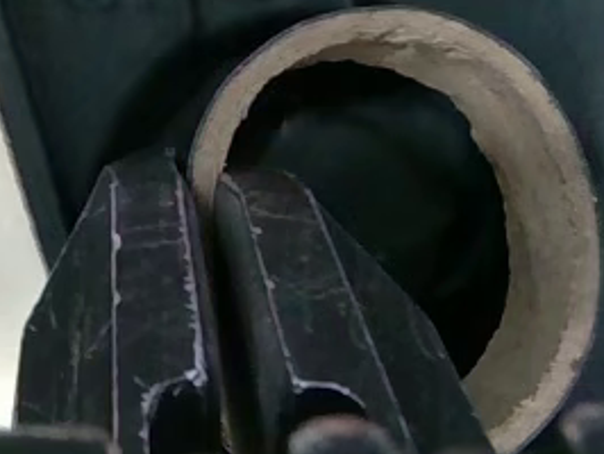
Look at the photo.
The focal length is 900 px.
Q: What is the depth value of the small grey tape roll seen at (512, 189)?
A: Approximately 13.5cm.
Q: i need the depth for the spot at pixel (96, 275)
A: Approximately 7.5cm.
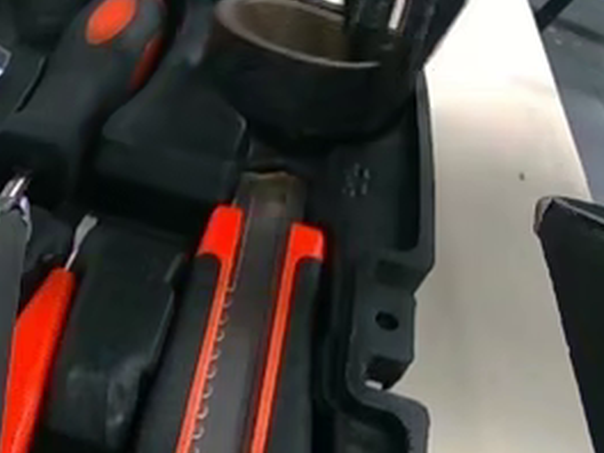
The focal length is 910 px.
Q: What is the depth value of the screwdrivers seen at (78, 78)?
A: Approximately 23.1cm.
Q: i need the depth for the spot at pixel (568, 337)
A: Approximately 10.0cm.
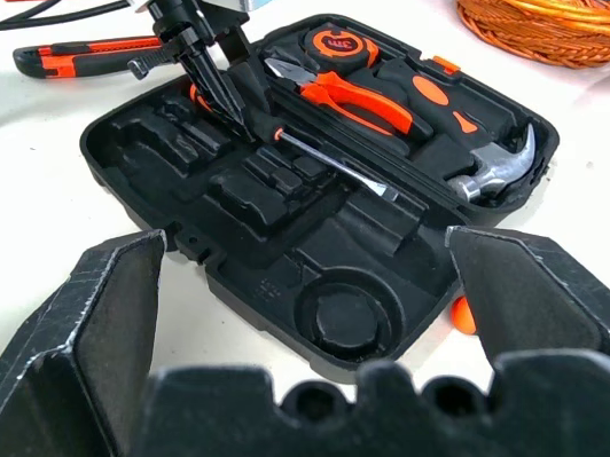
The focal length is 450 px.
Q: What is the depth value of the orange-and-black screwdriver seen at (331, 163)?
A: Approximately 30.7cm.
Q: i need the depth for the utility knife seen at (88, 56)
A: Approximately 38.0cm.
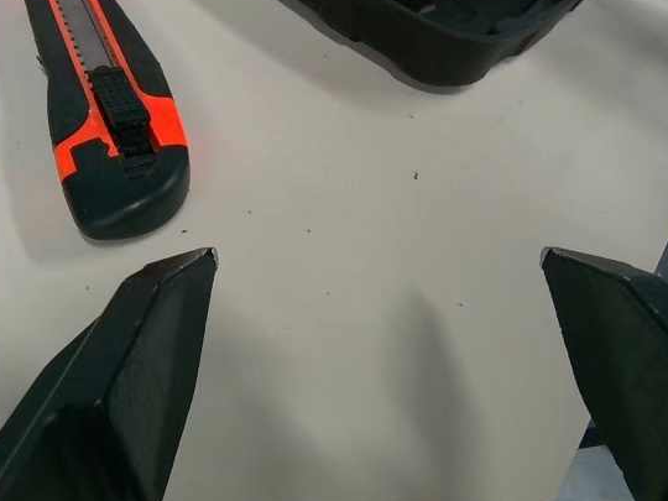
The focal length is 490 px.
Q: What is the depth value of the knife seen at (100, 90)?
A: Approximately 14.9cm.
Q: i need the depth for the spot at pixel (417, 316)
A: Approximately 15.2cm.
